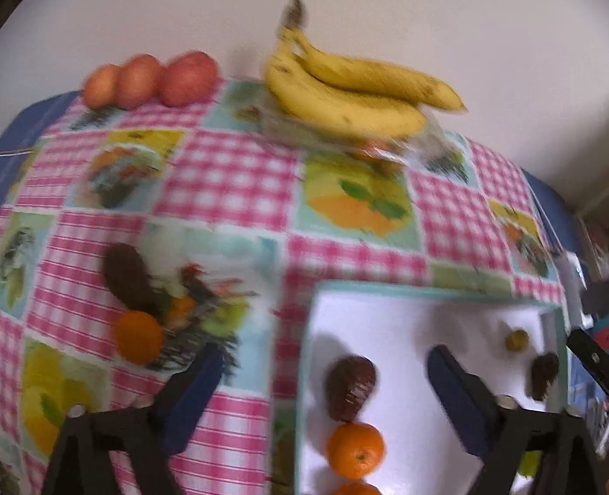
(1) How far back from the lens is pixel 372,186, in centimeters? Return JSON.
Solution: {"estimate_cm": 25.6}
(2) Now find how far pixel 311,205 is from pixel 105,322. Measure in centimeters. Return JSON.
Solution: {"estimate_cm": 19.9}
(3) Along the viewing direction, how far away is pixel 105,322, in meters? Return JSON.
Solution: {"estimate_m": 0.163}
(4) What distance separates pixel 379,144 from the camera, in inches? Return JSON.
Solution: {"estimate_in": 9.0}
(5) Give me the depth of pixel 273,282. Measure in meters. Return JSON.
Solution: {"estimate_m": 0.198}
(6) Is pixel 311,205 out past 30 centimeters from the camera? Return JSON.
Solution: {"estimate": false}
